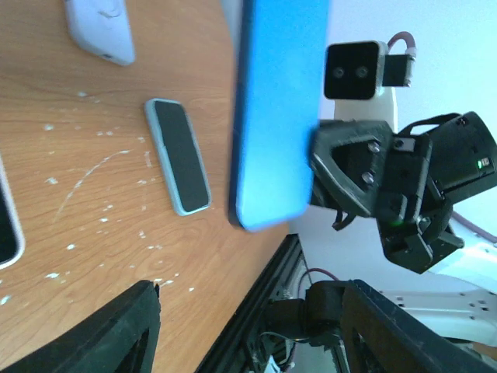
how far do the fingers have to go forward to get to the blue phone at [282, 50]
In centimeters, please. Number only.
8.2
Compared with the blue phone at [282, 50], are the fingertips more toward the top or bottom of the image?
bottom
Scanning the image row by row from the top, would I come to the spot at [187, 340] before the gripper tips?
no
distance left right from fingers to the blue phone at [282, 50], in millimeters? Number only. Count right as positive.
+14
